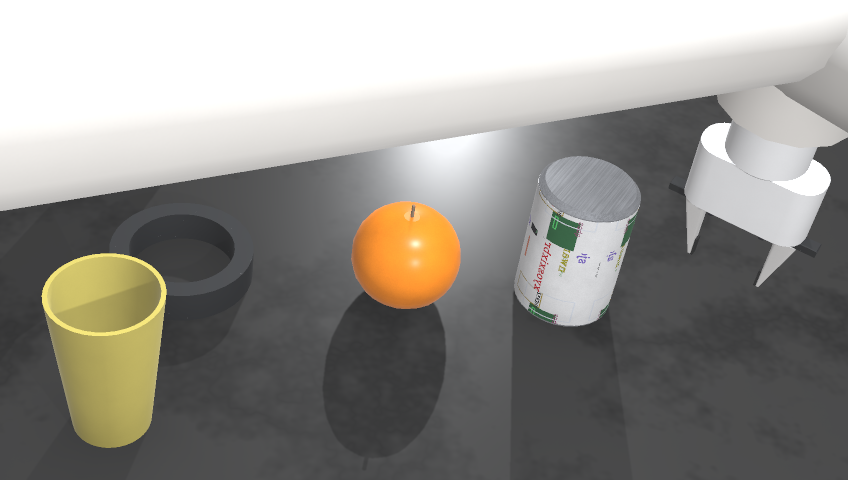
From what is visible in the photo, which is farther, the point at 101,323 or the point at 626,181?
the point at 626,181

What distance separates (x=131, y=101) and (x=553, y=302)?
0.602 metres

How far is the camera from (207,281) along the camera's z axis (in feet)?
2.789

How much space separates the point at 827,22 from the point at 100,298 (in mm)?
455

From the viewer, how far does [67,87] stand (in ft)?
0.960

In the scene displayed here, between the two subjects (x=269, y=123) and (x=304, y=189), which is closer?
(x=269, y=123)

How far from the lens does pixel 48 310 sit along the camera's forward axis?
2.261ft

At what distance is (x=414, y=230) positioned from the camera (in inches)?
33.32

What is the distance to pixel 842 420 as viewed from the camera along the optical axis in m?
0.859

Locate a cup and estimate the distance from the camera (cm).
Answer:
[107, 360], 69.5 cm

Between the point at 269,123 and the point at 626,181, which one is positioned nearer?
the point at 269,123

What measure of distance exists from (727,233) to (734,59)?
518mm

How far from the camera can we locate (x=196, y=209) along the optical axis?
0.909 metres

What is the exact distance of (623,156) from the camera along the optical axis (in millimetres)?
1077

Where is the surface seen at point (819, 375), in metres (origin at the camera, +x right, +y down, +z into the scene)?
(0.295, 0.101, 0.891)

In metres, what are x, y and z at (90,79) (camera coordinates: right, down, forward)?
(-0.083, -0.040, 0.296)

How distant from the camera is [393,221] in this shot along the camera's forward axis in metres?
0.851

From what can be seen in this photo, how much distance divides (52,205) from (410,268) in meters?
0.296
